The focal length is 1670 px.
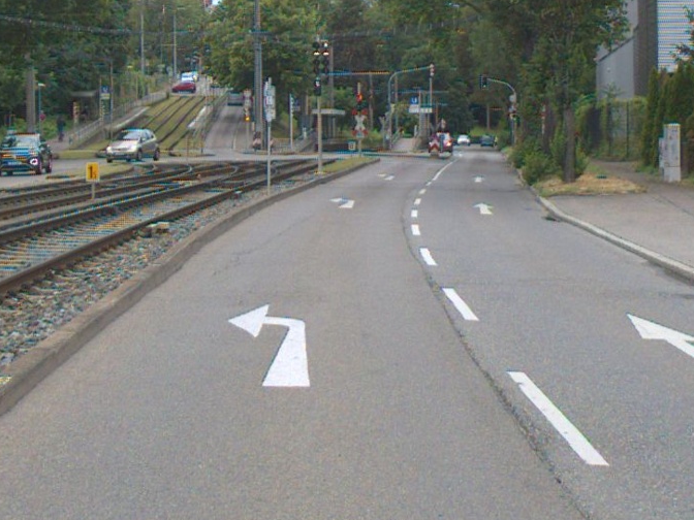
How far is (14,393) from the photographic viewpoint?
30.3ft

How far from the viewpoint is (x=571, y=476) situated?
7.54 meters

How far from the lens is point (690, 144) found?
48358 mm

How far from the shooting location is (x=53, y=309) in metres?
14.0

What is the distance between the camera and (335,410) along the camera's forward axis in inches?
366

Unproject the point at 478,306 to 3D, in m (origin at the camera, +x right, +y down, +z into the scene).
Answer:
(1.16, 0.39, 14.74)

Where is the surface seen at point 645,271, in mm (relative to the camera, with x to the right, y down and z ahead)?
(3597, 126, 20197)

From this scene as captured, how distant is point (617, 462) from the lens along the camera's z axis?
7.96 metres

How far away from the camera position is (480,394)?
996cm

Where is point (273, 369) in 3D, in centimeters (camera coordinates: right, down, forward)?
(-47, 67, 1075)

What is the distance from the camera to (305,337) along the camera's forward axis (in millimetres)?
12451

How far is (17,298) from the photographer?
1523 cm
